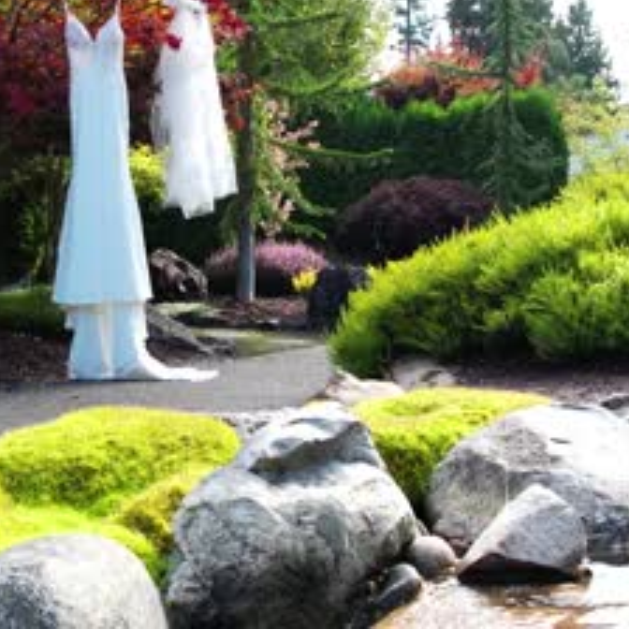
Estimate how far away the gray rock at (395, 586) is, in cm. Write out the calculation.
Edges: (373, 607), (421, 574)
Physical span: about 18.8 cm
Apparent span = sqrt((421 - 373)^2 + (607 - 574)^2) = 58 px
Focal length: about 1370 px
Distance from the camera = focal length * physical span / apparent span = 1370 * 18.8 / 58 = 444.1 cm
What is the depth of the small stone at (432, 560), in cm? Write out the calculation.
Edges: (416, 536), (450, 575)
Physical span: about 17.6 cm
Apparent span = sqrt((450 - 416)^2 + (575 - 536)^2) = 52 px
Distance from the camera = focal length * physical span / apparent span = 1370 * 17.6 / 52 = 463.7 cm
